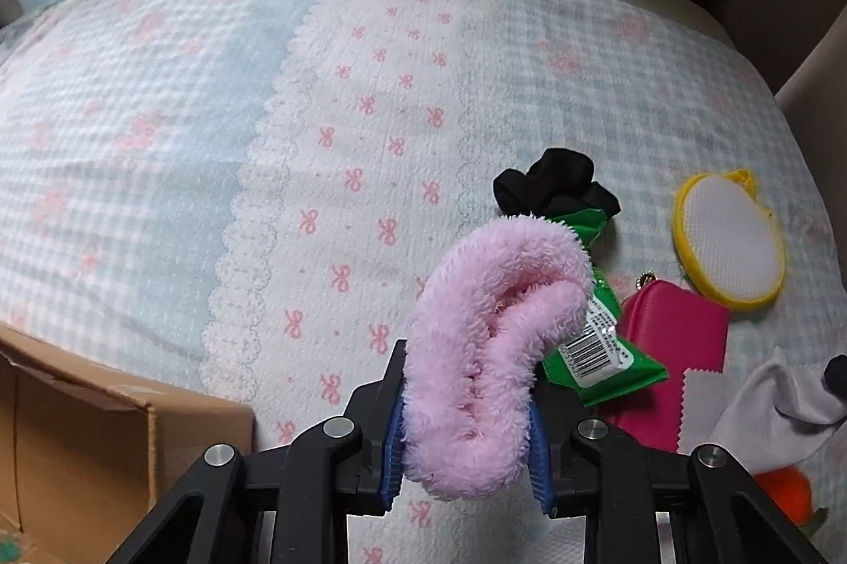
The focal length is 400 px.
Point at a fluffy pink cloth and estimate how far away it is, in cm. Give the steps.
Location: (511, 289)
Edges: (412, 322), (534, 376)
Span in pixels = sqrt((534 - 412)^2 + (376 - 322)^2) = 133 px
True span ≈ 3.2 cm
Depth = focal length * true span / span in pixels = 400 * 3.2 / 133 = 9.6 cm
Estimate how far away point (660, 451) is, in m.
0.074
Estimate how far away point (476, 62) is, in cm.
29.5
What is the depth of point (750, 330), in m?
0.237
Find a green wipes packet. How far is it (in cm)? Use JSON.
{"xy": [598, 363], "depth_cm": 16.4}
